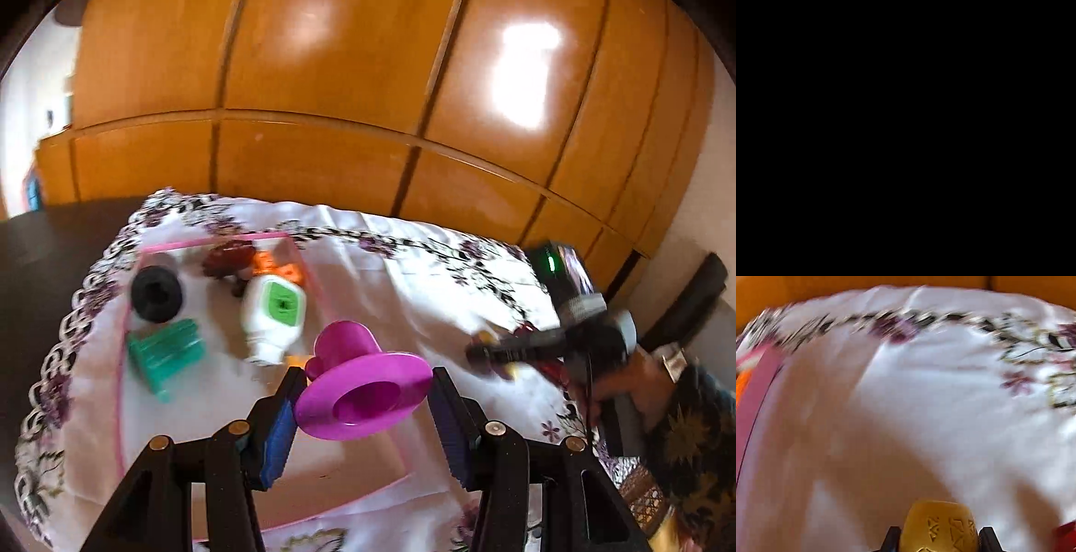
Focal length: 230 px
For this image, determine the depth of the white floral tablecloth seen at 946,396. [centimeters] 18.0cm
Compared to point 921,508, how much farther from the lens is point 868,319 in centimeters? 16.9cm
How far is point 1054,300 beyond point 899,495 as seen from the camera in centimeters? 14.8cm
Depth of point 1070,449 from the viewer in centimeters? 13.6cm
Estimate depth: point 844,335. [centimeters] 26.0cm
